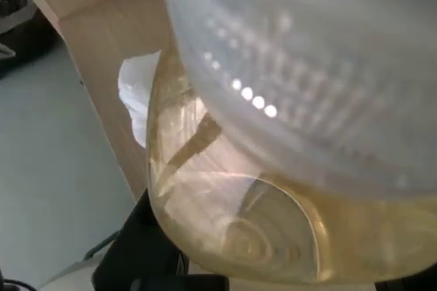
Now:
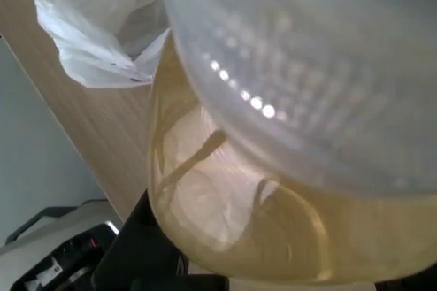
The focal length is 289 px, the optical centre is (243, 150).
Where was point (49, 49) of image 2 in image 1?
[120, 115]
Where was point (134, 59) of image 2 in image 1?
hidden
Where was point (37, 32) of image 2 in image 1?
[113, 99]
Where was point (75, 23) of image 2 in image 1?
[143, 101]
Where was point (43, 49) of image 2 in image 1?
[116, 114]
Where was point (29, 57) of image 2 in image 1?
[105, 121]
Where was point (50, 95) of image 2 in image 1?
[117, 156]
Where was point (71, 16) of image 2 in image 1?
[140, 95]
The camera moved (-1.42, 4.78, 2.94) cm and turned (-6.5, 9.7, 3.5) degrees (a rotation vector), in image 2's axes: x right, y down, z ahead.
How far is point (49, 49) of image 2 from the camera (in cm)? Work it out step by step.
In image 1: (120, 115)
Lens distortion: small
With the camera's turn undone = (120, 115) rotated by (6.5, -9.7, -3.5) degrees = (50, 86)
Disparity in y = 86 − 49 = 37 px
Pixels from centre = 86 − 150 = -64 px
Depth = (focal length × move down − pixels from centre × move ahead) / disparity = (289 × 4.78 − (-64) × 2.94) / 37 = (1381.42 − (-188.16)) / 37 = 1569.58 / 37 = 42.4 cm
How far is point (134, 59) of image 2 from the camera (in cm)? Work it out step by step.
In image 1: hidden, so can't triangulate
Depth ≈ 37.0 cm
